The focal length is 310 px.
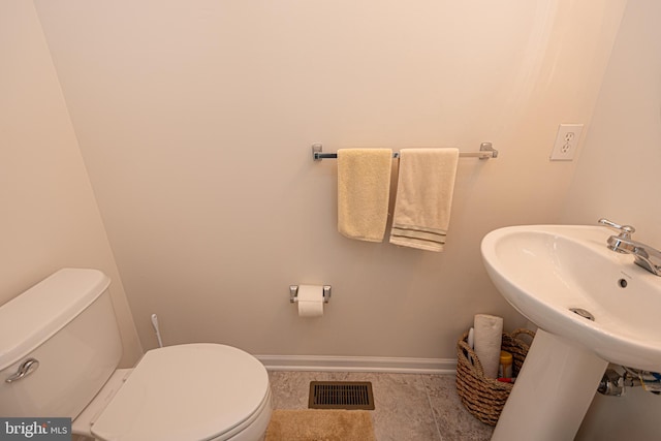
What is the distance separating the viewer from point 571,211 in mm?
1176

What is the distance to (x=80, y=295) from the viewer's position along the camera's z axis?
92cm

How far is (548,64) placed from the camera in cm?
103

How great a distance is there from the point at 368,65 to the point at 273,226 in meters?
0.71

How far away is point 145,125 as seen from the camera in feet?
3.76

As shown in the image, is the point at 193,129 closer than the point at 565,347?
No

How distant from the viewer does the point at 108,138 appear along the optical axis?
117 centimetres

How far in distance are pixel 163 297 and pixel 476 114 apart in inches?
60.4

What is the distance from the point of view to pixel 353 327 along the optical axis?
1475 millimetres

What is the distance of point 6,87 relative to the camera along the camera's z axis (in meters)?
0.94

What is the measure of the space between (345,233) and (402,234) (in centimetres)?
22

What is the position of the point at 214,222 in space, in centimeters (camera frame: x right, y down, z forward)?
(-49, 1, 129)

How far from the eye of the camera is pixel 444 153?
3.54 feet

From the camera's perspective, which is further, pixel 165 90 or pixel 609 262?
pixel 165 90

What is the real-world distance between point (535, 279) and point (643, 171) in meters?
0.44

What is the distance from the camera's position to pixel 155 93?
1.10 m

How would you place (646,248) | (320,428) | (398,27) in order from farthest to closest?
(320,428)
(398,27)
(646,248)

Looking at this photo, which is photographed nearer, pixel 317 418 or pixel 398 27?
pixel 398 27

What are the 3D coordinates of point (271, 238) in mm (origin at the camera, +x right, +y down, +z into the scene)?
(-253, 75, 1310)

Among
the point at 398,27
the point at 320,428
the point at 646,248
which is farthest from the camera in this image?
the point at 320,428

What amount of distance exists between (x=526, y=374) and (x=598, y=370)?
0.61 feet

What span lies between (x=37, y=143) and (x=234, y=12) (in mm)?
790

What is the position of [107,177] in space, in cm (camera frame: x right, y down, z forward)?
(-89, -17, 123)
